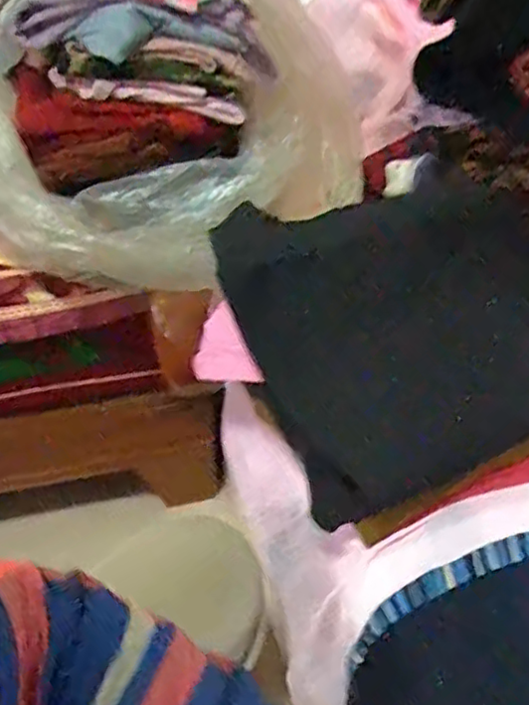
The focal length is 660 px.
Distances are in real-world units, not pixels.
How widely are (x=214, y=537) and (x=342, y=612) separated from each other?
13.1 cm

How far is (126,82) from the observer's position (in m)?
0.691

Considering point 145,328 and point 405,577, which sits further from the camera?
point 145,328

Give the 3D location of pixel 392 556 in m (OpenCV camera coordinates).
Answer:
(0.110, 0.176, 0.550)

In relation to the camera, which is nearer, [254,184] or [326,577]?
[326,577]

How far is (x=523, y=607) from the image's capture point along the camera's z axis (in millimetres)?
501

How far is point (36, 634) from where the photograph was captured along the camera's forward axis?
275 mm

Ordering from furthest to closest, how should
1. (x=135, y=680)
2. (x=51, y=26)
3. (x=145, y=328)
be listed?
1. (x=145, y=328)
2. (x=51, y=26)
3. (x=135, y=680)

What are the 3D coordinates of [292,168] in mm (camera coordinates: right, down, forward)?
(31, -205, 764)

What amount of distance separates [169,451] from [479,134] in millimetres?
608

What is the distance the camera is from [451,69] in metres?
0.712

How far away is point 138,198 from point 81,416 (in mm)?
327

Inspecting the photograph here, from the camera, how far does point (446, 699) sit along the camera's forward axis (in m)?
0.494

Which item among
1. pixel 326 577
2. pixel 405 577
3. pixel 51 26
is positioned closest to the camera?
pixel 405 577

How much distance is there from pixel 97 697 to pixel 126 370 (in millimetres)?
604

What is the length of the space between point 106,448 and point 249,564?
0.454 metres

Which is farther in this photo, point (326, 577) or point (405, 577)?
point (326, 577)

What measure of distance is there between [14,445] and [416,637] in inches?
24.15

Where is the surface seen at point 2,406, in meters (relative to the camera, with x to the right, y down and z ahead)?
(-0.336, 0.071, 0.838)

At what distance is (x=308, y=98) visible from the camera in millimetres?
768

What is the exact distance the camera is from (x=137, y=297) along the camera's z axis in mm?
810

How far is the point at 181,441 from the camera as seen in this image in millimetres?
998

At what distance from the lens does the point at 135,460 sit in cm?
99.9
